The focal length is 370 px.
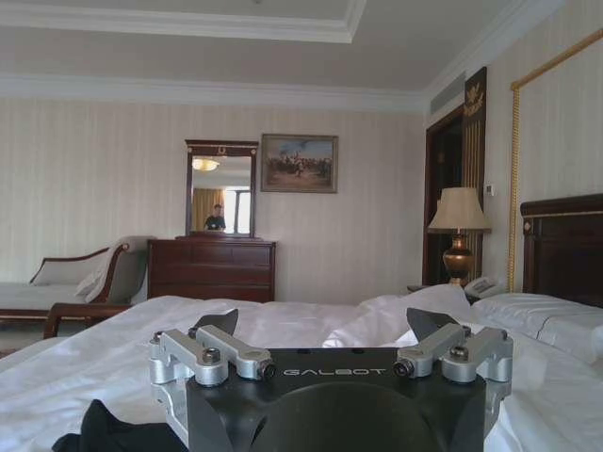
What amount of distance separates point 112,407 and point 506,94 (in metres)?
2.81

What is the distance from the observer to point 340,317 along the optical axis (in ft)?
5.22

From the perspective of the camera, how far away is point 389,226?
394.0cm

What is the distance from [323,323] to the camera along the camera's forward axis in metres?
1.49

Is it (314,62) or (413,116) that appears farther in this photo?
(413,116)

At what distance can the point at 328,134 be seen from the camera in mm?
3905

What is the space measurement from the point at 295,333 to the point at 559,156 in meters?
1.75

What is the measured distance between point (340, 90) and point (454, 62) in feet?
3.79

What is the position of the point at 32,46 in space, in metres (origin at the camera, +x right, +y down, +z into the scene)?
(-2.263, -1.542, 3.087)

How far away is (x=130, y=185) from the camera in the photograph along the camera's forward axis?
148.98 inches

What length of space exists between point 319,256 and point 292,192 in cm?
72.7

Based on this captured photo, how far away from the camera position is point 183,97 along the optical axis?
3.81 metres

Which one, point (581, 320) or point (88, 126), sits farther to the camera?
point (88, 126)

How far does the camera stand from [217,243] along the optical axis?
132.86 inches

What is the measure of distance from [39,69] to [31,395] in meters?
3.87

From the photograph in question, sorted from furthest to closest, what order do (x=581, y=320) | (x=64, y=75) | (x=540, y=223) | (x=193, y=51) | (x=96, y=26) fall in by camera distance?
(x=64, y=75)
(x=193, y=51)
(x=96, y=26)
(x=540, y=223)
(x=581, y=320)

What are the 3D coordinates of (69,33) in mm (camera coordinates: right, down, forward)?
(-1821, -1538, 2871)

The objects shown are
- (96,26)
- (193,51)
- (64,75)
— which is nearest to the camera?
(96,26)

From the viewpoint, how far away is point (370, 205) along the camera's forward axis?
12.895 ft

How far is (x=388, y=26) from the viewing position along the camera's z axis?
8.900 feet

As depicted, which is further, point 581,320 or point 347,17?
point 347,17

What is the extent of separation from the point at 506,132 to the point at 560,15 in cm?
69.6

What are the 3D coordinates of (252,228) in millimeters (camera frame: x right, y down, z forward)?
(-516, -25, 3832)
